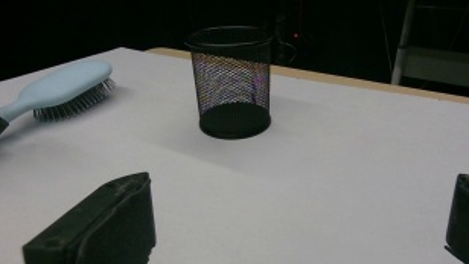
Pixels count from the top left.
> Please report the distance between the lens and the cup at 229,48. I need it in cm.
roughly 29.8 cm
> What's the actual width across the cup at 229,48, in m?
roughly 0.074 m
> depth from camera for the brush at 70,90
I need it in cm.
roughly 39.2 cm
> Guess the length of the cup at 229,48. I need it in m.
roughly 0.120 m
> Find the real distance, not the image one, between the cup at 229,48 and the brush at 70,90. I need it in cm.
roughly 22.2 cm
